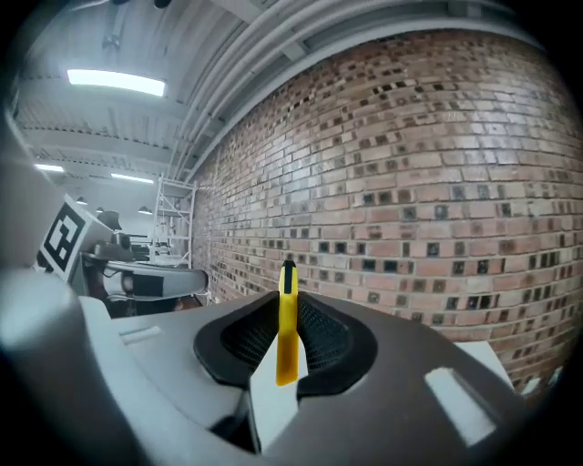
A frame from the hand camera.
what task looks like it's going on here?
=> gripping a small handheld item
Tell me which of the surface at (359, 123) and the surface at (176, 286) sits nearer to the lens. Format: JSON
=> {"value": "surface at (176, 286)"}
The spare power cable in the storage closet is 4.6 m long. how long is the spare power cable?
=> The spare power cable is 4.6 m long.
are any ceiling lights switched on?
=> Yes, there are lit ceiling lights.
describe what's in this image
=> A wide-angle wrist view shows black gripper fingers around a yellow, dark-tipped stick-like object, with a brick wall and an industrial-style room behind.
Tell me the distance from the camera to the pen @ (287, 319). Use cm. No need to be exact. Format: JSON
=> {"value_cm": 10}
